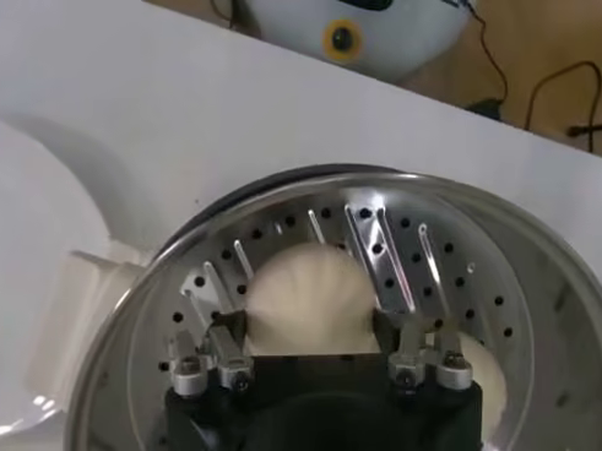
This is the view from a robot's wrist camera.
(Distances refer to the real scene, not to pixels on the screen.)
Input: I'd like to know the distance between the spot at pixel (141,229) and the spot at pixel (37,163). Reply in plain English.
Output: Between the spot at pixel (141,229) and the spot at pixel (37,163), the distance is 10.4 cm.
Input: I'd like to know the distance between the spot at pixel (240,120) and the baozi @ (307,294). Reply in plain English.
Output: Between the spot at pixel (240,120) and the baozi @ (307,294), the distance is 21.3 cm.
Input: I'd like to know the distance between the spot at pixel (26,157) and the spot at pixel (575,427). Reply in plain English.
Output: Between the spot at pixel (26,157) and the spot at pixel (575,427), the distance is 46.4 cm.
Input: I'd like to know the distance between the spot at pixel (427,153) and the spot at pixel (271,327). Reply in plain English.
Output: Between the spot at pixel (427,153) and the spot at pixel (271,327), the distance is 25.6 cm.
Input: Which is the closer of the two, the baozi @ (307,294) or the spot at pixel (427,153)? Reply in plain English.
Output: Out of the baozi @ (307,294) and the spot at pixel (427,153), closest to the camera is the baozi @ (307,294).
Input: Which is the closer of the two, the spot at pixel (575,427) or the spot at pixel (26,157)? Reply in plain English.
Output: From the camera's viewpoint, the closer of the spot at pixel (575,427) and the spot at pixel (26,157) is the spot at pixel (575,427).
Input: Work out which of the spot at pixel (271,327) and the spot at pixel (37,163) is closer to the camera. Reply in plain English.
Output: Between the spot at pixel (271,327) and the spot at pixel (37,163), the lens is nearest to the spot at pixel (271,327).
Input: What's the distance from my viewpoint to the spot at pixel (141,229)? Reply in plain English.
Output: Judging by eye, the spot at pixel (141,229) is 39.1 cm from the camera.
